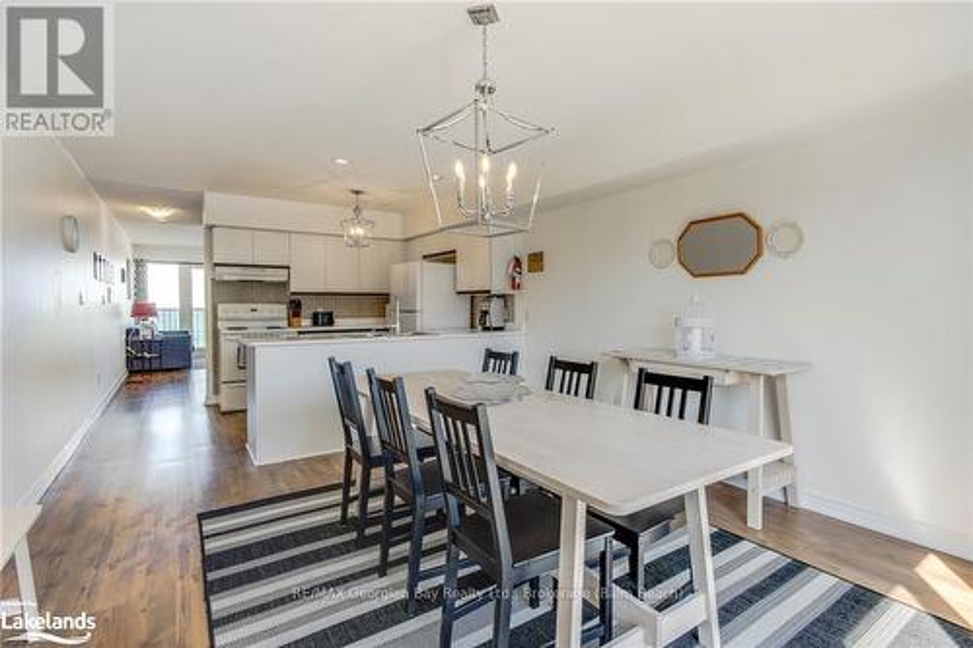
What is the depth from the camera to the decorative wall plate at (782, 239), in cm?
298.8
